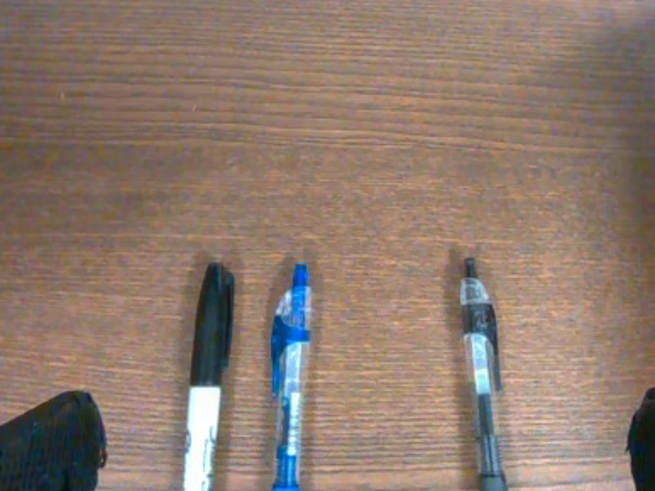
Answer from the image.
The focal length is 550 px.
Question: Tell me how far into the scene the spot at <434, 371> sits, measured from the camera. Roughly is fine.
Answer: Estimated at 23 cm.

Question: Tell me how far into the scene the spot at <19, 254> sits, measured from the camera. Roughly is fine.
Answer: Estimated at 25 cm.

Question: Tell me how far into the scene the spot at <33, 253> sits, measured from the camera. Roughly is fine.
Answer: Estimated at 25 cm.

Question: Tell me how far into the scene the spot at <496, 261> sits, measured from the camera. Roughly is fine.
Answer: Estimated at 24 cm.

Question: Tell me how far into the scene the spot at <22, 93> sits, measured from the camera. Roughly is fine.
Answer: Estimated at 27 cm.

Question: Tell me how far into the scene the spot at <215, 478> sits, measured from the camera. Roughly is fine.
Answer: Estimated at 23 cm.

